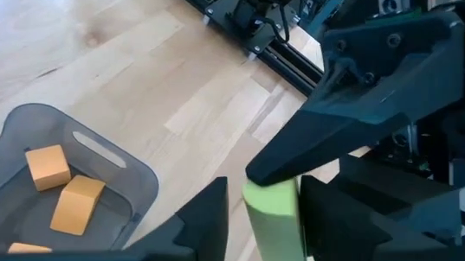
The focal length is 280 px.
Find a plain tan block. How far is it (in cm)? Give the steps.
Position in the image: (81, 192)
Edge pixels: (64, 232), (88, 177)
Span in the image = √((88 − 64)² + (232 − 177)²) = 60 px
Physical span ≈ 5.6 cm
Depth = focal length × physical span ÷ span in the image = 280 × 5.6 ÷ 60 = 26.1 cm
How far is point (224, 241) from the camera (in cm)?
9.1
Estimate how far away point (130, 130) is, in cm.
35.6
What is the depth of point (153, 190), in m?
0.264
